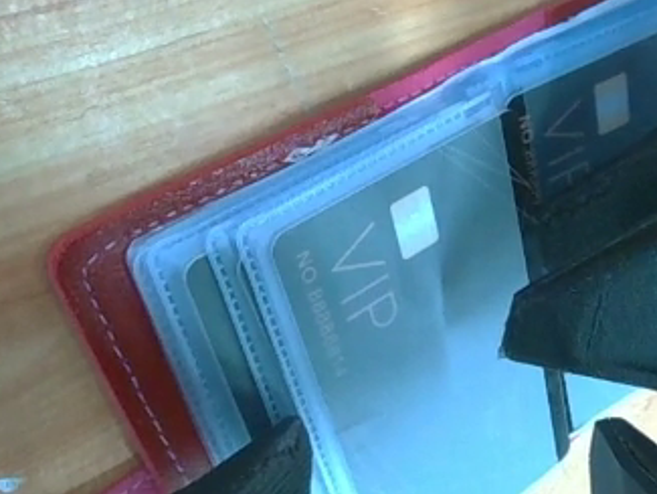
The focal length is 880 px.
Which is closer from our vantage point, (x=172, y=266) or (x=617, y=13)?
(x=172, y=266)

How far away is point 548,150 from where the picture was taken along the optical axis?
0.562ft

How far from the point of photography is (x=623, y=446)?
4.70 inches

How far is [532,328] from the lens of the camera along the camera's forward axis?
14.7cm

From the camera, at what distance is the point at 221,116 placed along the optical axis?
140mm

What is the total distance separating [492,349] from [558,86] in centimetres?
5.5

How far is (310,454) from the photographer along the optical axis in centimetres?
15.2

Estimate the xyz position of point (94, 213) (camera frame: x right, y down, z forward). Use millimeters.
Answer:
(-33, -4, 132)

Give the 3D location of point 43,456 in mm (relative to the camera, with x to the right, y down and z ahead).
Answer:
(-43, 32, 137)

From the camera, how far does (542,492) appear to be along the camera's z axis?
0.215 m

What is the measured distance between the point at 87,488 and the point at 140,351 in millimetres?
24

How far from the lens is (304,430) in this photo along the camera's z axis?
143 millimetres

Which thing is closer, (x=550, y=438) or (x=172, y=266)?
(x=172, y=266)

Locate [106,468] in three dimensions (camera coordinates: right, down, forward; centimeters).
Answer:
(-3.5, 3.6, 14.4)

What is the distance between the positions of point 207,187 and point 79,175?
0.019 metres

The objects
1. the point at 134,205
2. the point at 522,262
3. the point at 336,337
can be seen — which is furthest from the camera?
the point at 522,262

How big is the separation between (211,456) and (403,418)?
39 mm

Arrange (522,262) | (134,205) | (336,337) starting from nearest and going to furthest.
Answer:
(134,205), (336,337), (522,262)

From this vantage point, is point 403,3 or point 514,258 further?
point 514,258

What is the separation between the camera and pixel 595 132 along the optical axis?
17.6 centimetres

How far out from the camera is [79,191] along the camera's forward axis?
130mm

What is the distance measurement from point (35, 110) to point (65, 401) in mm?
43
